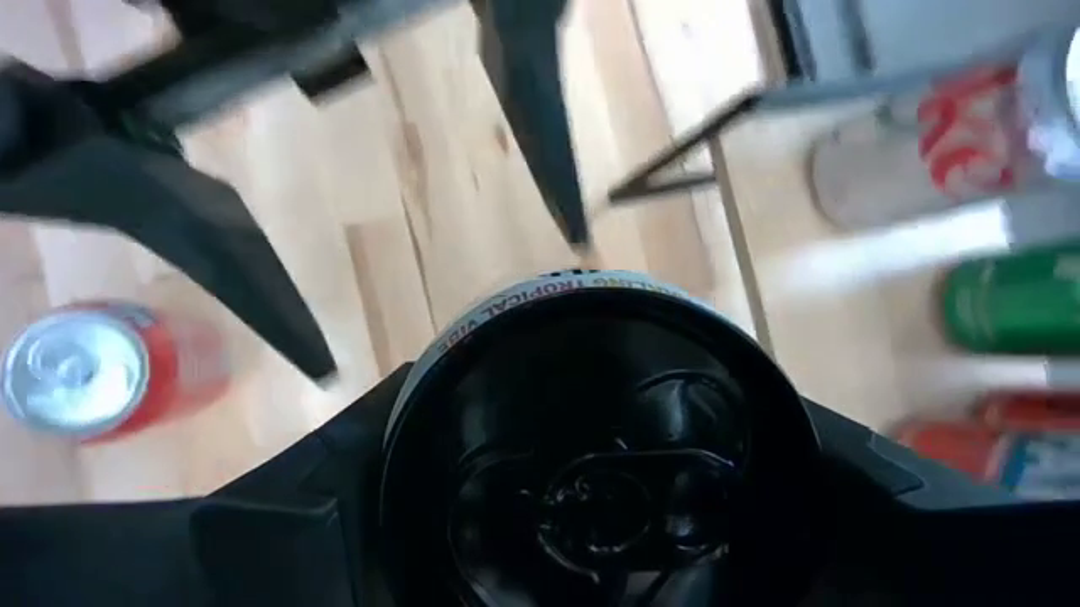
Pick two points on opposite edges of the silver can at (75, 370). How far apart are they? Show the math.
Physical span ≈ 5.3 cm
Edges: (63, 434), (88, 310)
Apparent span = √((88 - 63)² + (434 - 310)²) = 126 px
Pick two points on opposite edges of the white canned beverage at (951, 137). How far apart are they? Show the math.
Physical span ≈ 5.6 cm
Edges: (936, 79), (968, 202)
Apparent span = √((968 - 936)² + (202 - 79)²) = 127 px
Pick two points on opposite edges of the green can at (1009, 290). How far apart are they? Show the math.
Physical span ≈ 5.3 cm
Edges: (1009, 255), (1009, 353)
Apparent span = 353 - 255 = 98 px
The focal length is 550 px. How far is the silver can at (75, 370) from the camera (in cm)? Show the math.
Distance from the camera = focal length · physical span / apparent span = 550 · 5.3 / 126 = 23.1 cm
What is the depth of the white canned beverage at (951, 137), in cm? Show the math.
Distance from the camera = focal length · physical span / apparent span = 550 · 5.6 / 127 = 24.3 cm
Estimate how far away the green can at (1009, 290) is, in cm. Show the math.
Distance from the camera = focal length · physical span / apparent span = 550 · 5.3 / 98 = 29.7 cm
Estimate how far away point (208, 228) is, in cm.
13.6
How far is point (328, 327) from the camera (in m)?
0.373
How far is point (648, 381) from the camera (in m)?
0.072
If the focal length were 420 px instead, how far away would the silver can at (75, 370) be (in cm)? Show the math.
Distance from the camera = focal length · physical span / apparent span = 420 · 5.3 / 126 = 17.7 cm
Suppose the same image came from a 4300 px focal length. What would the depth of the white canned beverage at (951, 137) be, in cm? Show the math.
Distance from the camera = focal length · physical span / apparent span = 4300 · 5.6 / 127 = 189.6 cm
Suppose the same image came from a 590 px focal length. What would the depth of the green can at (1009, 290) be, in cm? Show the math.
Distance from the camera = focal length · physical span / apparent span = 590 · 5.3 / 98 = 31.9 cm
